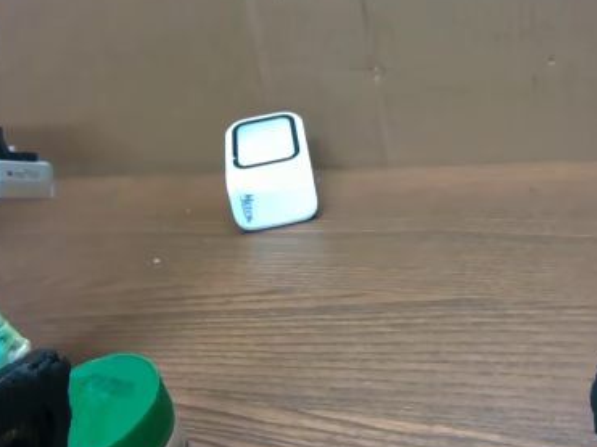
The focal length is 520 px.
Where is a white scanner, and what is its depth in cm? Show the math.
Location: (271, 172)
Endpoints: (226, 180), (311, 163)
Size in the image = sqrt((311 - 226)^2 + (180 - 163)^2) = 87 px
Physical size: about 8.9 cm
Depth = focal length * physical size / size in the image = 520 * 8.9 / 87 = 53.2 cm
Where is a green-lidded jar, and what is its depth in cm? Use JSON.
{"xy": [111, 414], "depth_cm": 23.7}
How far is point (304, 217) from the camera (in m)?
0.55
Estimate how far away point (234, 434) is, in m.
0.32
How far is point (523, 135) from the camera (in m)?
0.59
